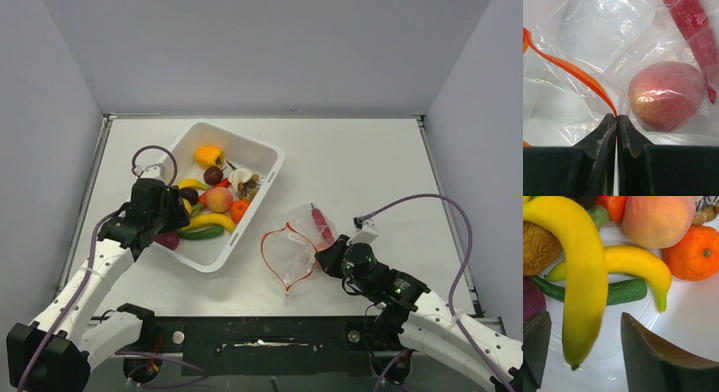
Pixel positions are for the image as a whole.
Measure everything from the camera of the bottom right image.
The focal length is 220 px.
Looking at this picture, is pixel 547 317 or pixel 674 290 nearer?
pixel 547 317

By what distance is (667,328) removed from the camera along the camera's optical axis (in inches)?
12.36

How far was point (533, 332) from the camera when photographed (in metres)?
0.105

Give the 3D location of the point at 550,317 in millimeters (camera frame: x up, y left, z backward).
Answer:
(-30, 87, -261)

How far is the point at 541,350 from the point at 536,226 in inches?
4.75

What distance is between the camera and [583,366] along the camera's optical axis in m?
0.286

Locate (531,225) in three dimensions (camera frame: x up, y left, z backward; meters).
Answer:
(0.063, 0.083, -0.192)

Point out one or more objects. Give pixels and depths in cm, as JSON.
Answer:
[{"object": "banana", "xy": [581, 269], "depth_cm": 15.1}]

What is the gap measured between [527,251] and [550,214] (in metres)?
0.048

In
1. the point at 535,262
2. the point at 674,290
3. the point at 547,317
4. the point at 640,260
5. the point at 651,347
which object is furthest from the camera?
the point at 674,290

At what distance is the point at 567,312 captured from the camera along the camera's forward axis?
14.9cm

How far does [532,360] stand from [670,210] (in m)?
0.186

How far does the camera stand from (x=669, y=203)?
218mm

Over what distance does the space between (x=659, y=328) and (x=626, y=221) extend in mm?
158

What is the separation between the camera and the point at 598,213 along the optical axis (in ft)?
0.778

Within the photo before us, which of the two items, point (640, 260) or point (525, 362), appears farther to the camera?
point (640, 260)

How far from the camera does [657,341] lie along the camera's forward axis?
9.6 cm

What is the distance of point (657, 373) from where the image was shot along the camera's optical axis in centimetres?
6.6
